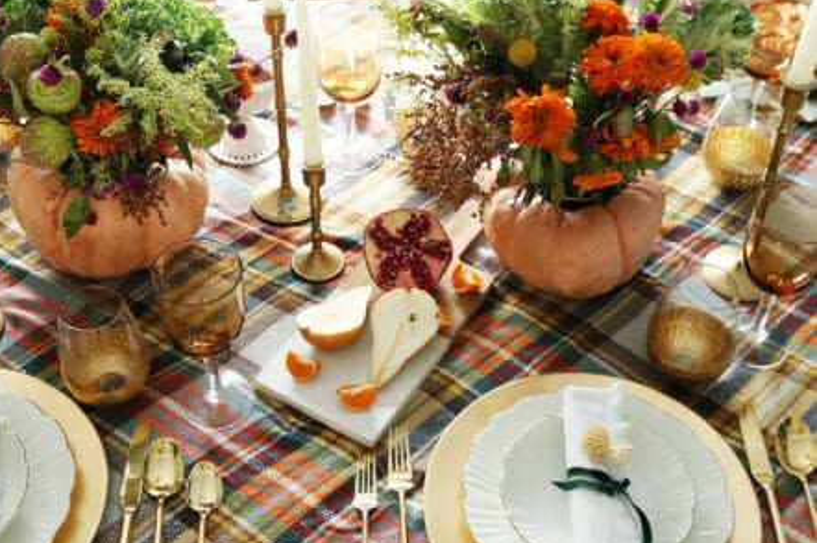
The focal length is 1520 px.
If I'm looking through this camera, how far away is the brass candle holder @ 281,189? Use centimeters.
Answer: 197.8 cm
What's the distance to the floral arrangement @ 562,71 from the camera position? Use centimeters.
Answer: 165.4 cm
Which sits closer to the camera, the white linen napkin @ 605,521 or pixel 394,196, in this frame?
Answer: The white linen napkin @ 605,521
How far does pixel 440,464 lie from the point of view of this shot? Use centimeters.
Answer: 158.9 cm
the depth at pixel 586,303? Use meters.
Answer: 1.792 m
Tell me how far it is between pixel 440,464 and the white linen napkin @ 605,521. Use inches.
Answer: 8.1 in
